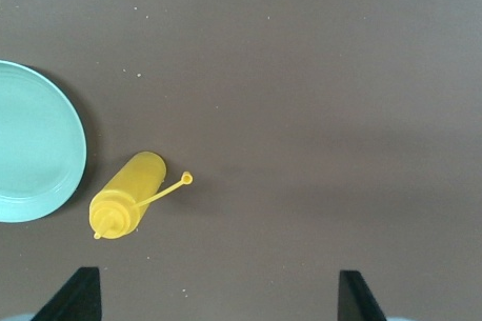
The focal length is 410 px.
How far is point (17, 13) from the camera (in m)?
0.467
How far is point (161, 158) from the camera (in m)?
0.505
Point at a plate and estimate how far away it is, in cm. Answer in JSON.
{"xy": [0, 139], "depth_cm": 49.6}
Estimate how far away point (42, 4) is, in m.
0.465
